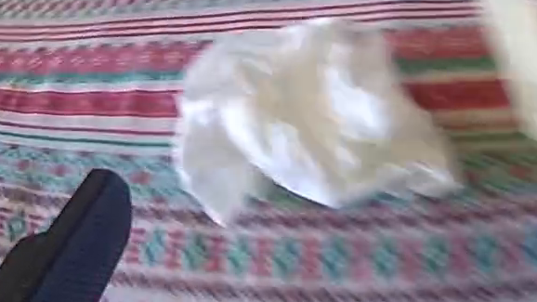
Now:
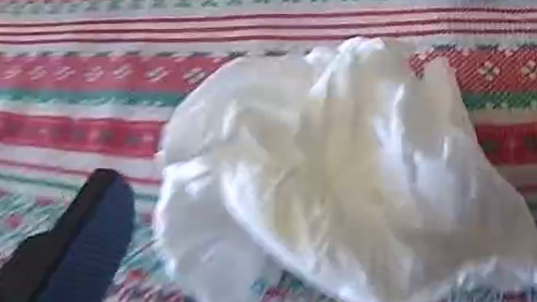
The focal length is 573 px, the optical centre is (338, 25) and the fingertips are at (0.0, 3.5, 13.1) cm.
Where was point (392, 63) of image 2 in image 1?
[342, 34]
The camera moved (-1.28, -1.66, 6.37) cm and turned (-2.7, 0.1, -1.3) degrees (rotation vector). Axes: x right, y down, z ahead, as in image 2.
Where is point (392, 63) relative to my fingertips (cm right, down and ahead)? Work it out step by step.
Same point in image 1: (342, 34)
Lens distortion: small
Without the rotation = (342, 34) rotated by (2.7, -0.1, 1.3) degrees = (341, 7)
Parallax in y = 7 - 63 = -56 px
Pixels from centre = 7 - 25 = -18 px
Depth = (focal length * move down - pixels from centre * move ahead) / parallax = (573 * (-1.66) - (-18) * 6.37) / (-56) = (-951.18 - (-114.66)) / (-56) = -836.52 / (-56) = 14.9 cm
Right of the camera = (x - centre x) * depth / focal length = (392 - 338) * 14.9 / 573 = 1.4 cm
Down from the camera = (y - centre y) * depth / focal length = (63 - 25) * 14.9 / 573 = 1.0 cm
Offset = (right, down, depth) - fingertips = (1.4, 1.0, 14.9) - (0.0, 3.5, 13.1) = (1.4, -2.5, 1.8) cm
Between the fingers? no
